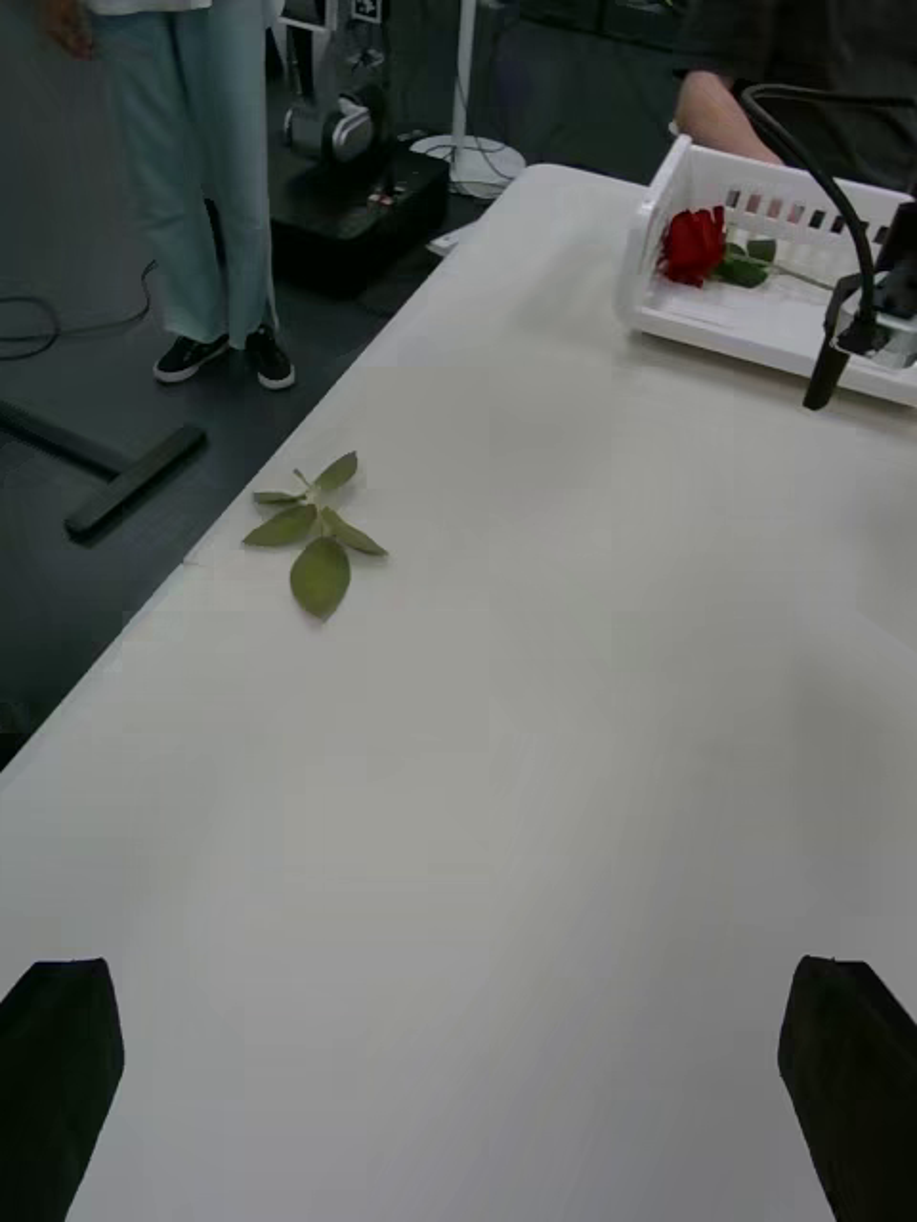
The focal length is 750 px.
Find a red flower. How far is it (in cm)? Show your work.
Location: (688, 249)
Opposite edges: (663, 246), (725, 246)
Apparent size = 725 - 663 = 62 px
Real size ≈ 6.7 cm
Distance from the camera = focal length * real size / apparent size = 750 * 6.7 / 62 = 81.0 cm
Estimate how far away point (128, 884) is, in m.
0.405
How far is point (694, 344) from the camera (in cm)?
76.4
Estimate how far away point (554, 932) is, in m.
0.408
